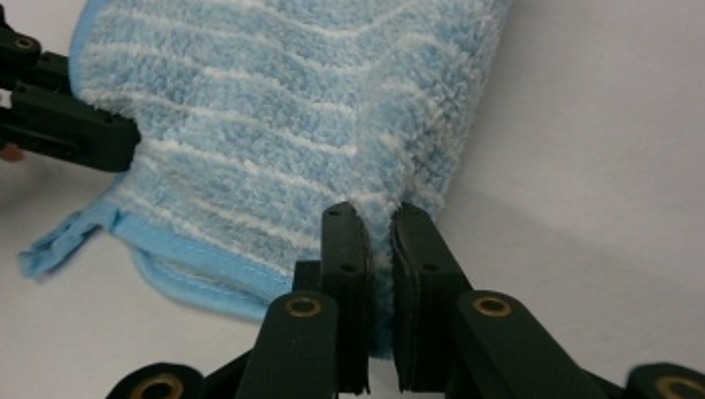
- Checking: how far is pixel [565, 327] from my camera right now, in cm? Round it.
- 11 centimeters from the camera.
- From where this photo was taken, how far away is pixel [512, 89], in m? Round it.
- The camera is 0.14 meters from pixel [512, 89].
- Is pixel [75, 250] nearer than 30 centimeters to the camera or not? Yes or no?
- yes
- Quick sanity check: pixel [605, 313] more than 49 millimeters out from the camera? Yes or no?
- yes
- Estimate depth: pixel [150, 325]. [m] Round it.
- Close to 0.14 meters.
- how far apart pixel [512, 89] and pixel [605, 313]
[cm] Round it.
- That's roughly 7 centimeters.
